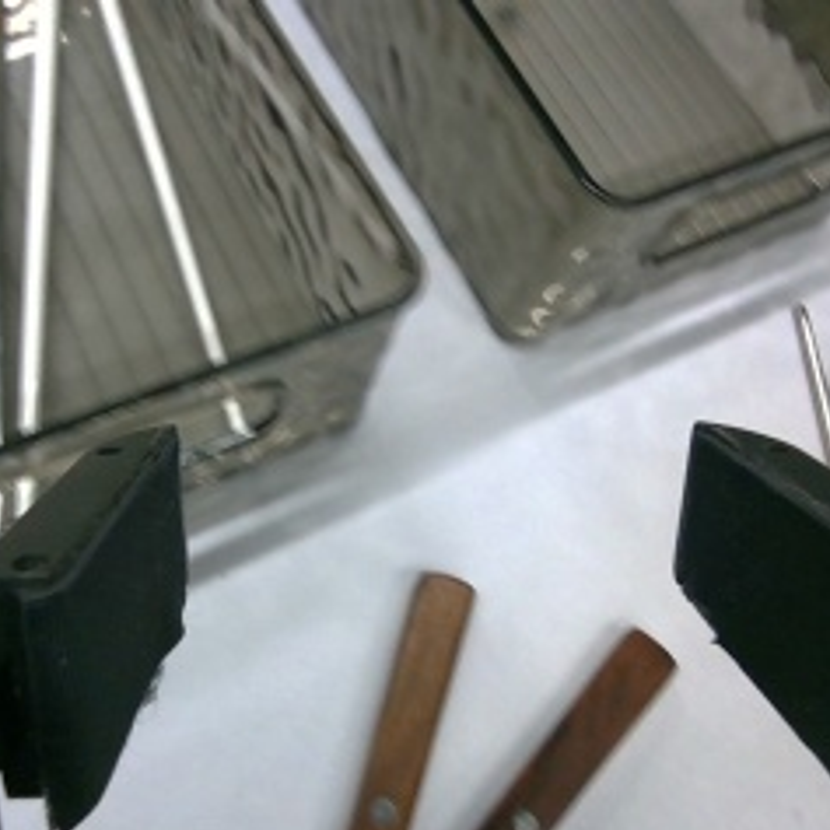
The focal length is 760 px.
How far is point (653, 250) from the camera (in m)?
0.219
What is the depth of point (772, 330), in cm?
26.5
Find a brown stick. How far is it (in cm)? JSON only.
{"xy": [628, 677], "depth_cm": 20.5}
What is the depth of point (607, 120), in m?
0.287
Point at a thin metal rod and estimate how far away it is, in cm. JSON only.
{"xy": [47, 138], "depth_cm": 24.8}
